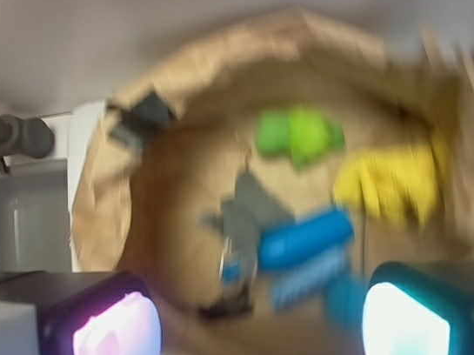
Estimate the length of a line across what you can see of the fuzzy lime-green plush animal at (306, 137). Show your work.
Physical size ~ 7.6 cm
Edges: (256, 137), (343, 137)
Apparent size = 343 - 256 = 87 px
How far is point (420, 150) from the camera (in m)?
0.21
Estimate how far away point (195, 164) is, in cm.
26.5
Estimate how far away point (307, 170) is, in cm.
25.6
